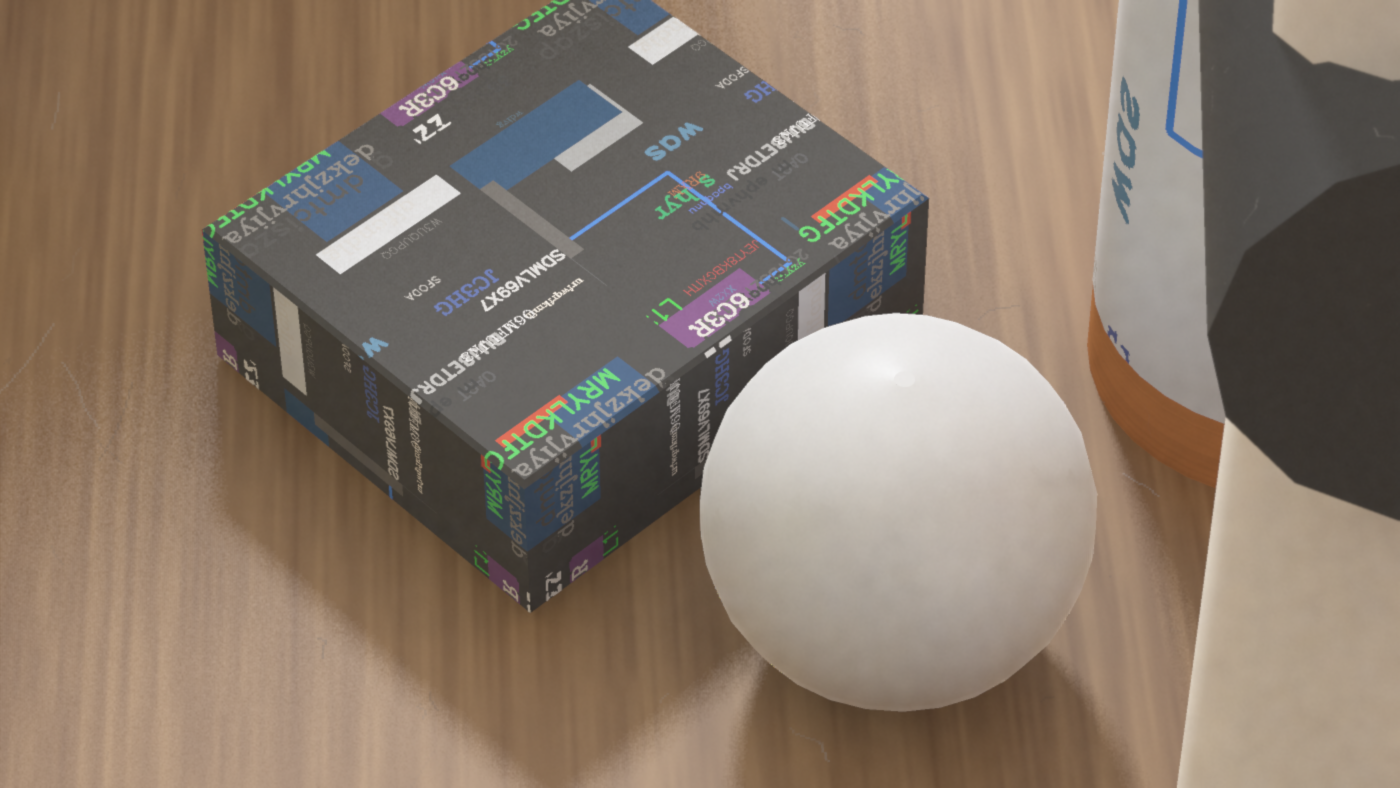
how far away is the ball at (x=898, y=512) from the camera in this shot
(Unit: metres) Digits only.

0.598

How far does the spot at pixel (x=862, y=671) lie from the point of view of this shot (metres)? Digits only.

0.608

I need the actual distance from the box at (x=556, y=280) to the ball at (x=898, y=512), not the on-screen one. (Unit: metres) Digits only.

0.082

i need the depth for the box at (x=556, y=280)
(Unit: metres) Digits only.

0.654

Estimate the distance from the camera to the spot at pixel (x=1105, y=80). (Unit: metres) Digits only.

0.726

Estimate how far from the lens the spot at pixel (x=688, y=395) is. (Unit: metres) Digits only.

0.647

camera to the spot at pixel (x=1152, y=65) distance pls
(Unit: metres) Digits only.

0.618

